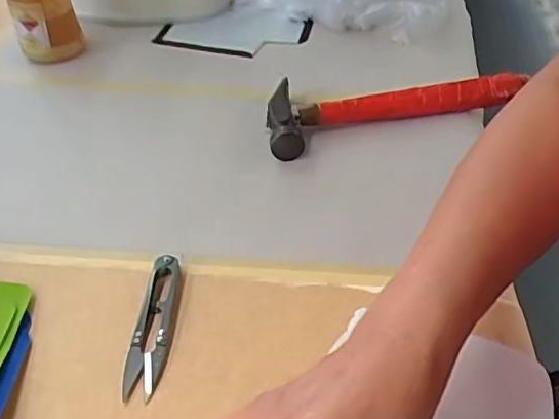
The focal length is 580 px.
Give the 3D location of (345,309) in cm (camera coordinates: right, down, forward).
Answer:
(4.2, 6.5, 37.2)

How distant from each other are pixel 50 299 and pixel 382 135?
29.6cm

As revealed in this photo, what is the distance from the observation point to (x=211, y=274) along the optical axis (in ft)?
1.32

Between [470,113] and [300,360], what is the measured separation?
29.6 cm

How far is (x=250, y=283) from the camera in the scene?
395 millimetres

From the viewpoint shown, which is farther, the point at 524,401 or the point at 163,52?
the point at 163,52

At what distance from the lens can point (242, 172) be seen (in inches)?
18.78

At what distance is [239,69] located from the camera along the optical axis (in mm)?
641

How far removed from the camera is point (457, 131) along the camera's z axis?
0.50m

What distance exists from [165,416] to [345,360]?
0.13 metres

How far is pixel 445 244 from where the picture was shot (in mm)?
290

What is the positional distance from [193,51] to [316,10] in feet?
0.47

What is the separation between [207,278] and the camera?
401mm

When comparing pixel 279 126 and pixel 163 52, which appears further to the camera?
pixel 163 52

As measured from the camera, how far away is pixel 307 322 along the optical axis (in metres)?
0.37

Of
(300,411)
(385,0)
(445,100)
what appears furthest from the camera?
(385,0)

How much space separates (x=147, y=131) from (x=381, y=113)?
0.21 meters

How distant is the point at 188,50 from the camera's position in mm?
632

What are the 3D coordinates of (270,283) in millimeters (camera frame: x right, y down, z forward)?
(-6, 51, 393)

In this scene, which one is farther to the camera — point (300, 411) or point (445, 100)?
point (445, 100)

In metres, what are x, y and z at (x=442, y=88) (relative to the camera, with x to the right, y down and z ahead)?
(0.147, -0.109, 0.517)

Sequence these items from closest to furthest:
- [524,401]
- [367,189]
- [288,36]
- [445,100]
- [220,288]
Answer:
[524,401]
[220,288]
[367,189]
[445,100]
[288,36]

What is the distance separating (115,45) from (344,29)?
263 mm
